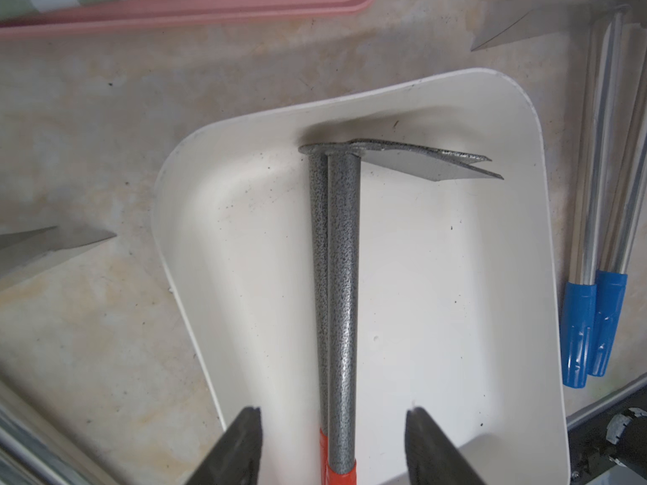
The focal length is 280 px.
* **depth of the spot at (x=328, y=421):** 22cm
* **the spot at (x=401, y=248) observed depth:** 26cm
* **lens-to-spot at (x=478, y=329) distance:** 29cm
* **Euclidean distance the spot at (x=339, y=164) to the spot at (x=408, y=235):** 11cm
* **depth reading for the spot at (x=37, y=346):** 21cm
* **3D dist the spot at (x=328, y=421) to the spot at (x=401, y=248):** 15cm
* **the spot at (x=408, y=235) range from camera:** 26cm
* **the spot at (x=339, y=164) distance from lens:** 18cm
